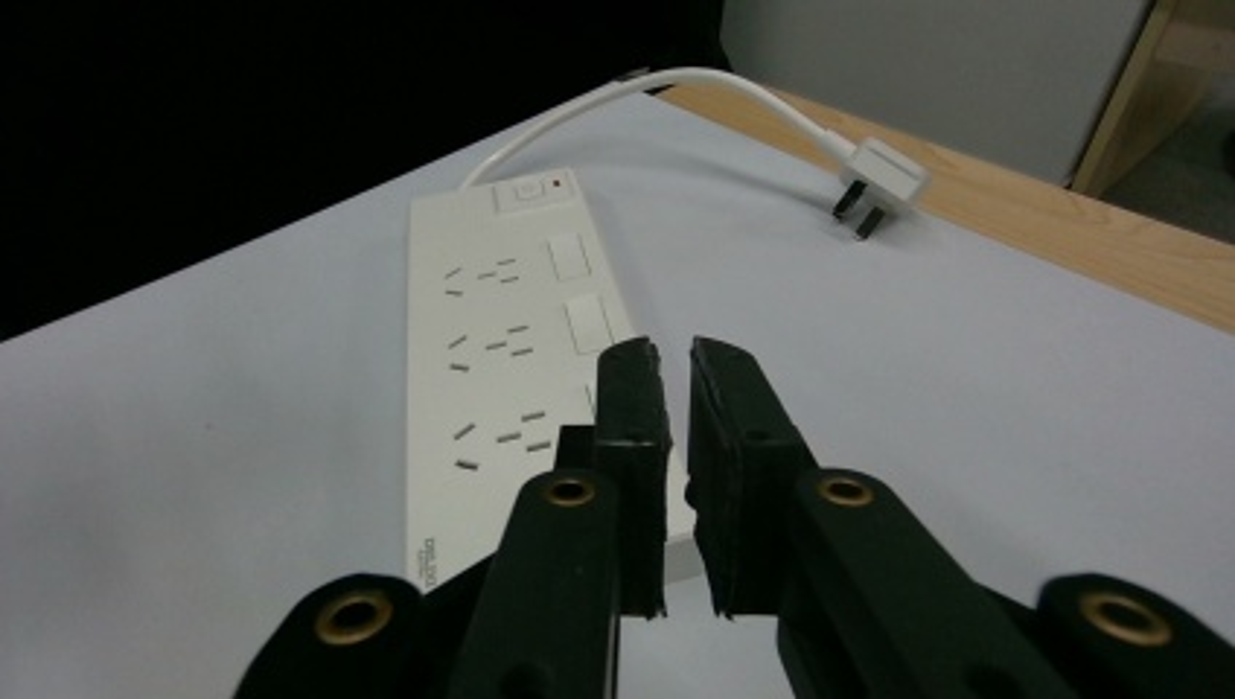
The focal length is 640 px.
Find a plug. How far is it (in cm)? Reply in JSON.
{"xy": [886, 179], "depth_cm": 27.9}
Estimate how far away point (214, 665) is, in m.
0.186
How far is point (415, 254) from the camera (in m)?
0.284
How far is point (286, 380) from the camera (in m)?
0.270
